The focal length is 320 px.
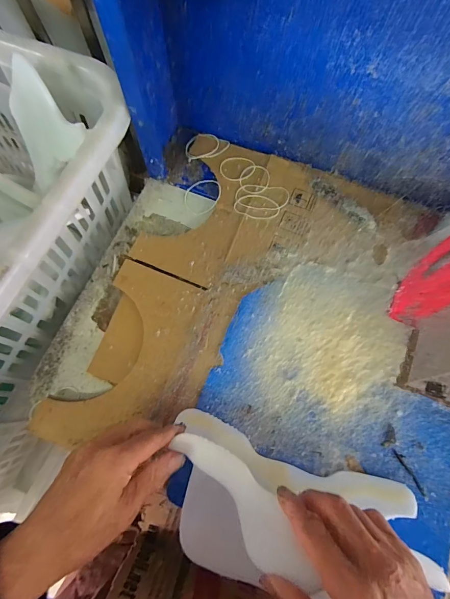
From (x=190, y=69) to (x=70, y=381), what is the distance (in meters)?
0.448

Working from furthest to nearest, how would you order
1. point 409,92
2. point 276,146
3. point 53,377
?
point 276,146
point 53,377
point 409,92

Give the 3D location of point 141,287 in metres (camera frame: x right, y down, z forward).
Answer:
(-0.115, -0.017, 0.443)

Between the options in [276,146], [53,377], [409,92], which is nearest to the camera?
[409,92]

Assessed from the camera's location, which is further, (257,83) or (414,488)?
(257,83)

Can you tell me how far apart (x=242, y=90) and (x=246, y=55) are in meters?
0.047

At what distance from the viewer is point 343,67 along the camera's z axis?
1.181ft

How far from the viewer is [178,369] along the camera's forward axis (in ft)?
1.334

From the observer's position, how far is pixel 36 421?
1.249 ft

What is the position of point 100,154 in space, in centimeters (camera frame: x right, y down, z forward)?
(-14.8, -17.3, 38.6)

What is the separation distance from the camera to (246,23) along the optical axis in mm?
365

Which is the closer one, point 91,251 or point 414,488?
point 414,488

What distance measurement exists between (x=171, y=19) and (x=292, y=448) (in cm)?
53.1

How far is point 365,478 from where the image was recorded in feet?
1.185

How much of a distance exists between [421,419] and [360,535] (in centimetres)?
19.4

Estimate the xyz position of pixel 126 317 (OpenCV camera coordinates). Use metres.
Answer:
(-0.131, 0.023, 0.432)

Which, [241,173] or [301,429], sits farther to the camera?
[241,173]

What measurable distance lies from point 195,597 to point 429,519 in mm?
263

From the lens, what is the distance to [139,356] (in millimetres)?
412

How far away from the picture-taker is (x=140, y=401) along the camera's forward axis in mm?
392

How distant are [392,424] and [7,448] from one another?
0.560 meters

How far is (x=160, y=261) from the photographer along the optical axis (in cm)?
45.6

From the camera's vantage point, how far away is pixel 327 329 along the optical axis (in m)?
0.412
